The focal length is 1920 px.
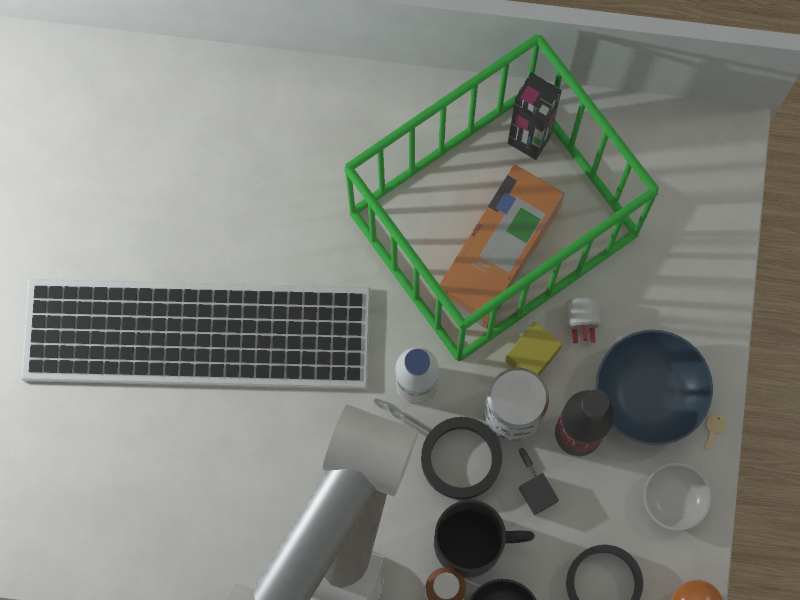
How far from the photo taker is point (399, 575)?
2.364 metres

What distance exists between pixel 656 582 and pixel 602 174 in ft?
1.720

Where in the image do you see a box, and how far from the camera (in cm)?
[533, 115], 232.0 cm

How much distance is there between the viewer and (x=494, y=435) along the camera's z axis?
7.796 feet

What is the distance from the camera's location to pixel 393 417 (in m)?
2.406

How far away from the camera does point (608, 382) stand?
2397 millimetres

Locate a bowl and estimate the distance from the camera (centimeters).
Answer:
[656,386], 240.9 centimeters

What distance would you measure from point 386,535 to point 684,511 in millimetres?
370

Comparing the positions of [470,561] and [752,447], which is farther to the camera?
[752,447]

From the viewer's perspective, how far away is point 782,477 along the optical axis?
10.733 feet

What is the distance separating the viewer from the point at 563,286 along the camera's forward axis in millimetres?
2429

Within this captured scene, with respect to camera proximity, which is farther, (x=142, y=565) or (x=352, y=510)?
(x=142, y=565)

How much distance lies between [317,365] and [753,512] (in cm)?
114.0

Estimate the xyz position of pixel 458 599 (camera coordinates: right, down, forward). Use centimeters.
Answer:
(6.9, 35.3, 226.4)

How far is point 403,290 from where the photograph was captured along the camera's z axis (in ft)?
8.008

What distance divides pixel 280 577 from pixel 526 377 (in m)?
0.470

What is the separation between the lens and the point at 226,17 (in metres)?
2.421

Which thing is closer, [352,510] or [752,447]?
[352,510]

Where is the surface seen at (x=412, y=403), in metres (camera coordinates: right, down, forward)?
(0.016, 0.130, 2.405)
